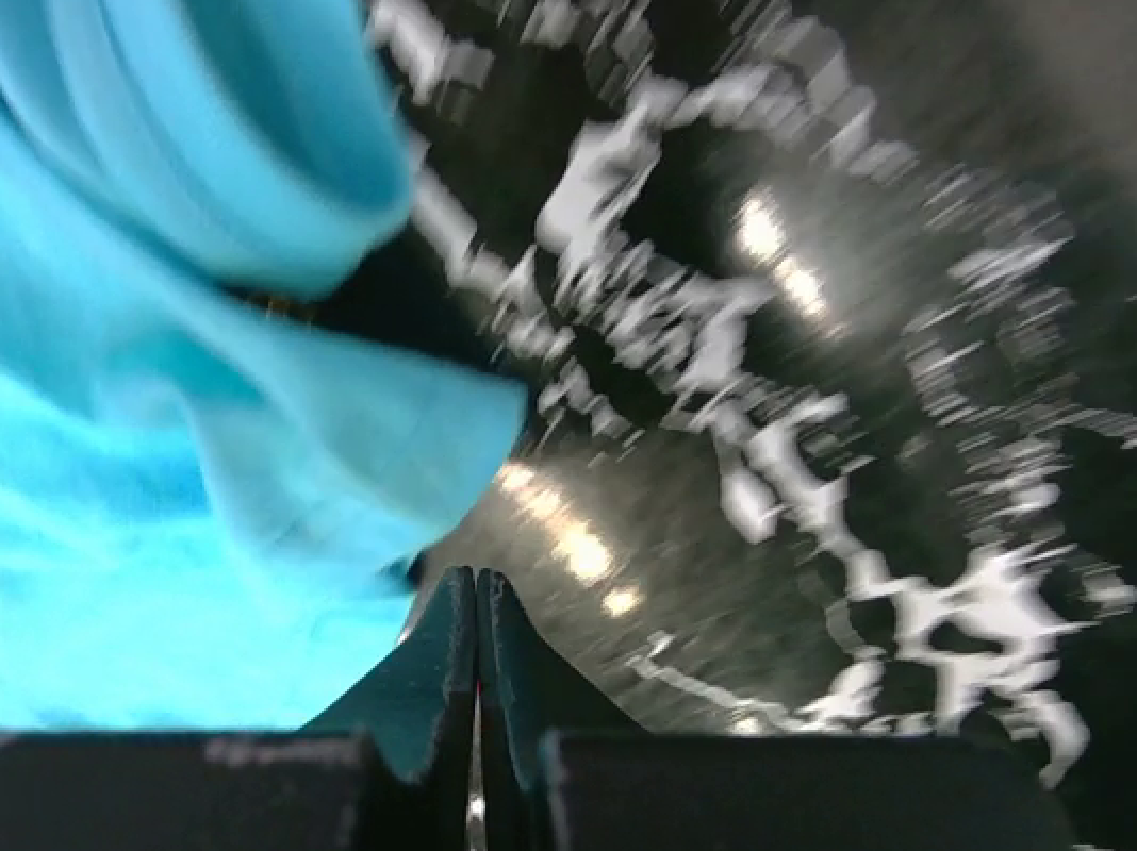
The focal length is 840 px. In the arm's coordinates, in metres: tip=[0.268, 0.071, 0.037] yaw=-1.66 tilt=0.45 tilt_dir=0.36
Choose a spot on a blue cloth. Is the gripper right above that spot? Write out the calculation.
Blue cloth: pixel (109, 496)
Spot straight below the gripper: (507, 510)
Offset right in the image ~ -0.073 m
Offset up in the image ~ 0.011 m
Image right, in the arm's axes = (cos(yaw), sin(yaw)) = (cos(-1.66), sin(-1.66)) = (-0.089, -0.996)
Image up, in the arm's axes = (-sin(yaw), cos(yaw)) = (0.996, -0.089)
Move = offset right * image right + offset up * image up = -0.073 * (-0.089, -0.996) + 0.011 * (0.996, -0.089) = (0.017, 0.072) m
Goal = tip + move = (0.268, 0.071) + (0.017, 0.072) = (0.285, 0.143) m
Length of the move = sqrt(0.017**2 + 0.072**2) = 0.074 m
Lined up (within 0.02 m)? 0.074 >= 0.02, so no
